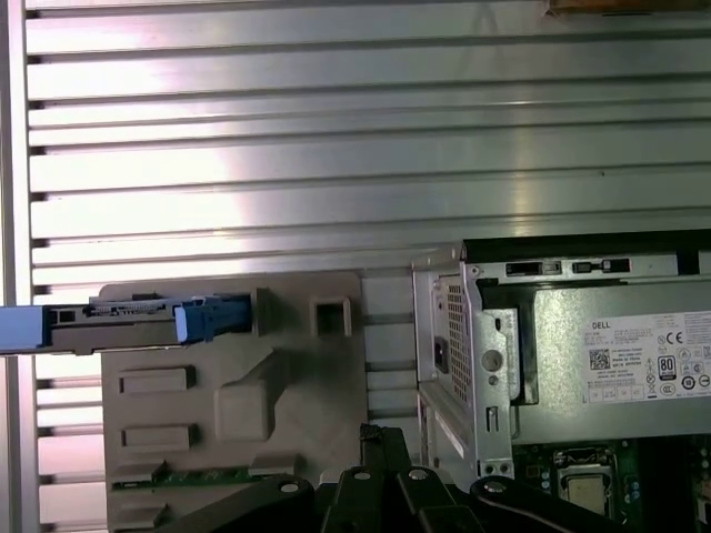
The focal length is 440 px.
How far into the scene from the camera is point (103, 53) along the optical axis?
1.238 ft

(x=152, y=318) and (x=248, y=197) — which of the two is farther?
(x=248, y=197)

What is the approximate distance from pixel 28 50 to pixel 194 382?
1.052 feet

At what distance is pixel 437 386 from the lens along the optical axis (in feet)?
1.105

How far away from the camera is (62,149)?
37.4 cm

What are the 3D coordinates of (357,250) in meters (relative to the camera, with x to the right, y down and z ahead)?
(0.001, -0.018, 0.375)

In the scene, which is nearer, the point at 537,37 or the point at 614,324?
the point at 614,324

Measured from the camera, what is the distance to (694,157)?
1.261 feet

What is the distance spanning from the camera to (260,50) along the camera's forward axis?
380 mm

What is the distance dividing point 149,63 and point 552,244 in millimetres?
362

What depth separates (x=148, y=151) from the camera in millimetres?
375

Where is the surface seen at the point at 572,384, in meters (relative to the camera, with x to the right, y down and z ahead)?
(0.107, 0.056, 0.215)

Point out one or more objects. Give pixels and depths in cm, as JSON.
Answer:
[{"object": "disk", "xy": [112, 320], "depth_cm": 21.7}]

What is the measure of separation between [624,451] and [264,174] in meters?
0.376

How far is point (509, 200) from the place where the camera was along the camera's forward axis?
0.380 m

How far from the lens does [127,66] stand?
377 millimetres

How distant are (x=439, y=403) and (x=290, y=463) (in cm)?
13.5
